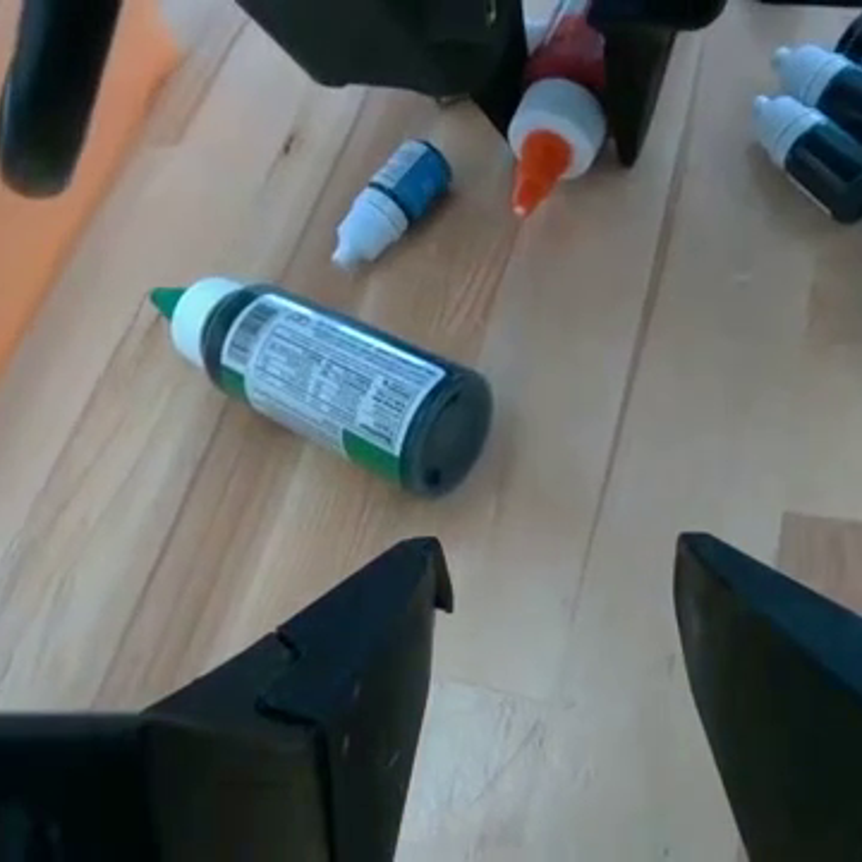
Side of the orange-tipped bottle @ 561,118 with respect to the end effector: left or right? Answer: Looks like right.
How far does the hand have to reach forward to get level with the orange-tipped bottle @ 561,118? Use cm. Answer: 14.5 centimeters forward.
